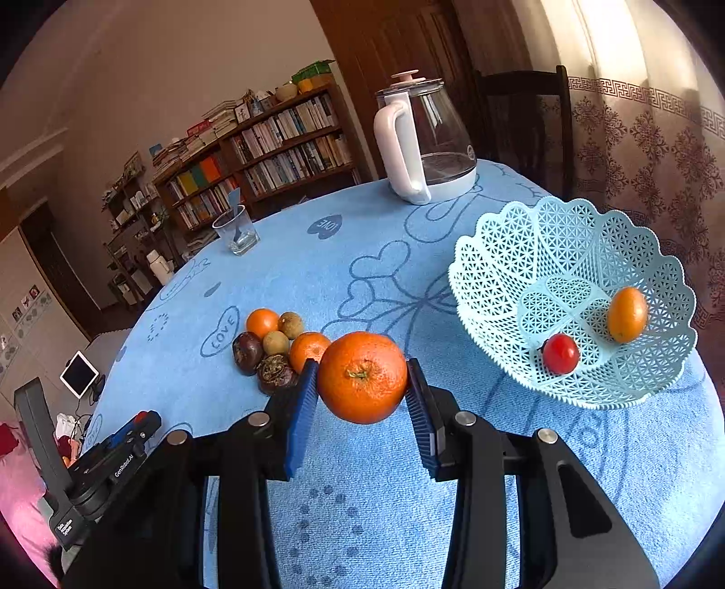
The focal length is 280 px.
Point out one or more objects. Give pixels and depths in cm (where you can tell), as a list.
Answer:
- glass kettle [422, 145]
- oval orange fruit [627, 314]
- drinking glass [236, 229]
- small tomato [561, 354]: 14.9 cm
- pale blue lattice basket [494, 290]: 22.2 cm

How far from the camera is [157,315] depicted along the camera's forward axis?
0.42 meters

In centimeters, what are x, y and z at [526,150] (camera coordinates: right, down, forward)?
(66.3, -58.4, 85.1)

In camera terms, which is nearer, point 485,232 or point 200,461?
point 200,461

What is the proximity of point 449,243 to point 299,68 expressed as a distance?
68.18 inches

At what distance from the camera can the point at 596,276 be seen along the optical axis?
0.20m

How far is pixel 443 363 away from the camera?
20.6cm

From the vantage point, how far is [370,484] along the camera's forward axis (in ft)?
0.51

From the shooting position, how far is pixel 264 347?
25.7 cm

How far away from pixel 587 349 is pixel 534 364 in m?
0.05

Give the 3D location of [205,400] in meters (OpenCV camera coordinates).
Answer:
(-0.166, 0.112, 0.252)

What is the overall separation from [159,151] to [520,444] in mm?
2491

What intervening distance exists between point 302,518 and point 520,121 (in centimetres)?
125.4

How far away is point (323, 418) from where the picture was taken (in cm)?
20.4

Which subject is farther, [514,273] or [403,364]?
[514,273]

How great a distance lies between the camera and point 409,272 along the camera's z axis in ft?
0.97

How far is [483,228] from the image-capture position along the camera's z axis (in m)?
0.23

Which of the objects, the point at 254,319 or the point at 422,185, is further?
the point at 422,185
